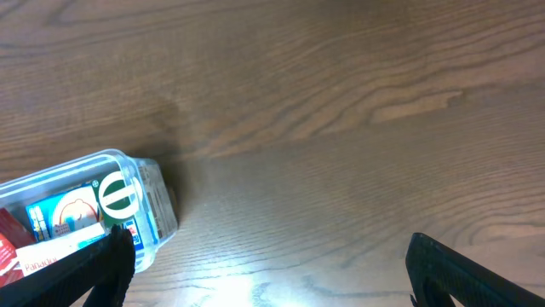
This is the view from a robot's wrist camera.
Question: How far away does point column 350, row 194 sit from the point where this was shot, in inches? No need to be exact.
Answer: 14 in or so.

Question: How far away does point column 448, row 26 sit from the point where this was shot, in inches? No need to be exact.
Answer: 14 in or so.

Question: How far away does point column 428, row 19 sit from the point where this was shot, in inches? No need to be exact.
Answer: 14 in or so.

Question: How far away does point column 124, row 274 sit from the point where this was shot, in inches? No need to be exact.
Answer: 4 in or so.

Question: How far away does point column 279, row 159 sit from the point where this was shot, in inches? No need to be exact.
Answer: 15 in or so.

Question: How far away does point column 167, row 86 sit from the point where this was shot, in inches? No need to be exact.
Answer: 15 in or so.

